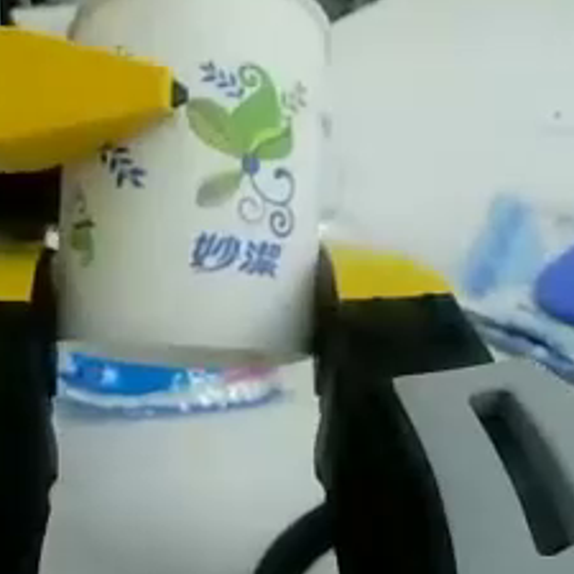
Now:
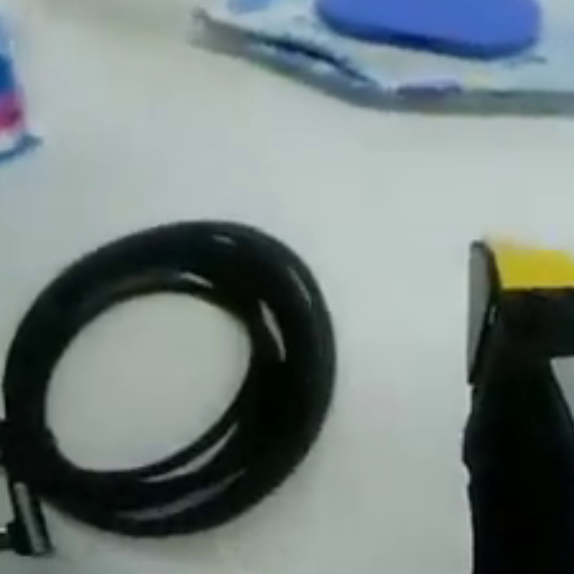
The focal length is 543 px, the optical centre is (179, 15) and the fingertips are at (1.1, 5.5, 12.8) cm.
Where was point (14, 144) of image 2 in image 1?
[261, 393]
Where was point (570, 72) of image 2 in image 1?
out of view
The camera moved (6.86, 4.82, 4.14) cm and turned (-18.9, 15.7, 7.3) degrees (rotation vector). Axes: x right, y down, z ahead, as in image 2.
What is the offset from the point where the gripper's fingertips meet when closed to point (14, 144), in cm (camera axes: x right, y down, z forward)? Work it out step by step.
Same point in image 1: (261, 393)
Lens distortion: too large to triangulate
Estimated depth ≈ 24.3 cm
Right of the camera ≈ -7.8 cm
Down from the camera ≈ 6.1 cm
From the fingertips = (right, down, depth) - fingertips = (-7.8, 6.1, 24.3) - (1.1, 5.5, 12.8) = (-8.9, 0.6, 11.5) cm
Between the fingers? no
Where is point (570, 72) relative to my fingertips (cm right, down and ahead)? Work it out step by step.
Same point in image 1: out of view, so can't triangulate
Estimated depth ≈ 17.3 cm
Right of the camera ≈ 15.4 cm
Down from the camera ≈ 2.3 cm
From the fingertips = (right, down, depth) - fingertips = (15.4, 2.3, 17.3) - (1.1, 5.5, 12.8) = (14.3, -3.2, 4.5) cm
Between the fingers? no
